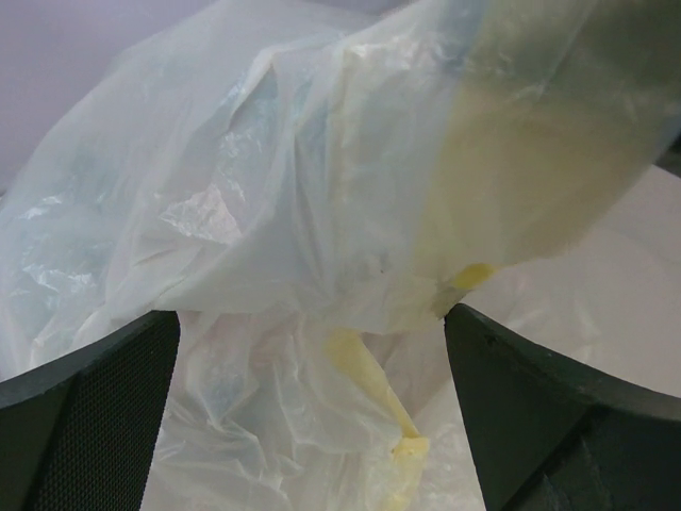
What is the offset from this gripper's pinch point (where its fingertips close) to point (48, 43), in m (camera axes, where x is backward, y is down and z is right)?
(-0.331, -0.252, -0.311)

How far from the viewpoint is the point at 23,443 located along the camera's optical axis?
0.066 meters

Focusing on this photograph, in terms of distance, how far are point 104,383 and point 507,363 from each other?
0.288 ft

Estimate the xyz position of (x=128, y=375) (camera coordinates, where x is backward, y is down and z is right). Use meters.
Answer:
(-0.104, 0.028, -0.050)

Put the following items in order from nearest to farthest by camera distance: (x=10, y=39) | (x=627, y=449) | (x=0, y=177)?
(x=627, y=449) < (x=10, y=39) < (x=0, y=177)

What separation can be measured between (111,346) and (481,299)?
321mm

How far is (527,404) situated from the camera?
9.5 cm

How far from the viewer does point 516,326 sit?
14.25 inches

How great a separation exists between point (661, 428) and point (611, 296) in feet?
1.104

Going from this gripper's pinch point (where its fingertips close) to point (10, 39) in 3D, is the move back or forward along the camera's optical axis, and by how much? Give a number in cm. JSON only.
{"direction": "forward", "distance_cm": 31.6}

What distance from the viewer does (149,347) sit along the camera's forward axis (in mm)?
117

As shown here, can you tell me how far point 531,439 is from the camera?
0.092 m

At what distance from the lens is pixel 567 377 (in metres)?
0.094

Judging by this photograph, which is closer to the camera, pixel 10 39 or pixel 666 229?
pixel 666 229

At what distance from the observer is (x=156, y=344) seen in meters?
0.123

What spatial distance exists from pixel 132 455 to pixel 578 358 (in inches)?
12.75

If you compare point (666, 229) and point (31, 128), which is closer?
point (666, 229)

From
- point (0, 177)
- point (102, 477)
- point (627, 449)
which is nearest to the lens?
point (627, 449)

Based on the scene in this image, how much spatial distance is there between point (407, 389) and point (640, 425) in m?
0.308

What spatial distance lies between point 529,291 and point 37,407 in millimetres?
359

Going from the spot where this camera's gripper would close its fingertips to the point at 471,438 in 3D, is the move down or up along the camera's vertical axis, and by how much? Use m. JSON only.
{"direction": "down", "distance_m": 0.030}

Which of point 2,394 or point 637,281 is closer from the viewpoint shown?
point 2,394

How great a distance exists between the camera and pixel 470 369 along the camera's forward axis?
12.7 centimetres

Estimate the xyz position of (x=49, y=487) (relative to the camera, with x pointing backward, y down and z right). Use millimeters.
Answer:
(-73, 39, -49)

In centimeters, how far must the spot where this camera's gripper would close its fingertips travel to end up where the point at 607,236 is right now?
31.5

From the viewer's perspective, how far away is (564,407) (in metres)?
0.082

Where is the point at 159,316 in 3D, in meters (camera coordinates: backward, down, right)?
(-0.127, 0.017, -0.052)
